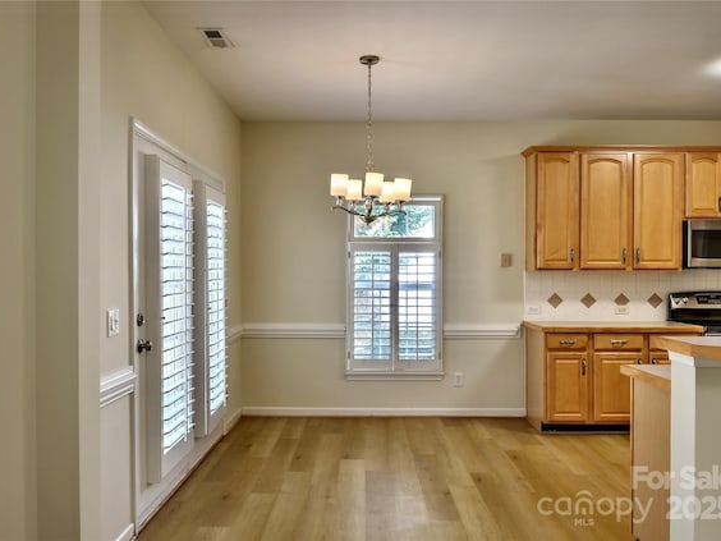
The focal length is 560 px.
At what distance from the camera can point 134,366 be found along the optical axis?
9.53ft

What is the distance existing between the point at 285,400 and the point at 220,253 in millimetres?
1853

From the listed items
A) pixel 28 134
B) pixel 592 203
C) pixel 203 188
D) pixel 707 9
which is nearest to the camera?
pixel 28 134

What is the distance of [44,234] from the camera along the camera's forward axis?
6.68 ft

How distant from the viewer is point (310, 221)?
5.42m

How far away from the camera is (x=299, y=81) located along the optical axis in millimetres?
4237

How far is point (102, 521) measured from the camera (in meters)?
2.54

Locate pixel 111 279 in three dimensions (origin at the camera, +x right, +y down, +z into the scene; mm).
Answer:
(-1177, 42, 2657)

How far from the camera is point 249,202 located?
5.42 meters

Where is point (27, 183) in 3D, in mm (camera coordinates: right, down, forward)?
(-1200, -313, 2020)

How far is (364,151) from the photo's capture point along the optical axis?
5.43 meters

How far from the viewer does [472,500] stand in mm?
3424

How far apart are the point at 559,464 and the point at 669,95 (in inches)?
120

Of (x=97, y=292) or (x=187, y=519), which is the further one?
(x=187, y=519)

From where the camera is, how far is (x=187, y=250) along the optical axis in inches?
136

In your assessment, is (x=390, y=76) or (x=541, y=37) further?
(x=390, y=76)

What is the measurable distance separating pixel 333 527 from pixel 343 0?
9.17 ft

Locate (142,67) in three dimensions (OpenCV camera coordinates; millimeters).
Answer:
(-1172, -1093, 3020)

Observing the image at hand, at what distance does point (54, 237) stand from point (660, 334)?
4613 millimetres

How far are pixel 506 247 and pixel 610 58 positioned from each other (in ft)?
6.71

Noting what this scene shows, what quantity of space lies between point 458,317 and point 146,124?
3411mm

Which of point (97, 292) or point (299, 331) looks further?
point (299, 331)

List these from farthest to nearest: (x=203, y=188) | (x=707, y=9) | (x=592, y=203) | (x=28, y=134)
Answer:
(x=592, y=203) > (x=203, y=188) > (x=707, y=9) > (x=28, y=134)
